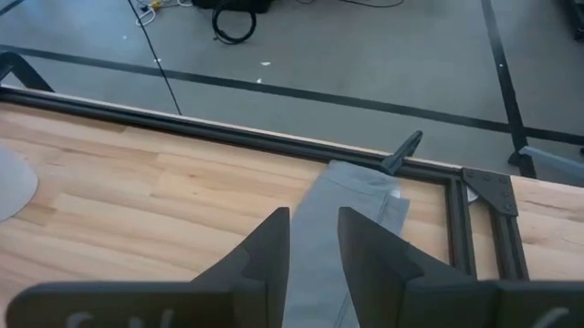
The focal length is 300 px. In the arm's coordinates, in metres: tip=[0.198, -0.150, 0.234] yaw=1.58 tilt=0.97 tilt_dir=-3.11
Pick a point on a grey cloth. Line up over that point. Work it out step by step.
Grey cloth: at (319, 228)
Spot straight below the gripper: (308, 316)
Gap right in the image ≈ 0.018 m
Gap up in the image ≈ 0.101 m
Image right, in the arm's axes = (cos(yaw), sin(yaw)) = (cos(1.58), sin(1.58)) = (-0.009, 1.000)
Image up, in the arm's axes = (-sin(yaw), cos(yaw)) = (-1.000, -0.009)
Move = gap right × image right + gap up × image up = 0.018 × (-0.009, 1.000) + 0.101 × (-1.000, -0.009) = (-0.101, 0.017) m
Target = tip + move = (0.198, -0.150) + (-0.101, 0.017) = (0.097, -0.133) m
Length of the move = √((-0.101)² + 0.017²) = 0.102 m
Lined up to begin with (within 0.02 m)? 0.102 ≥ 0.02, so no
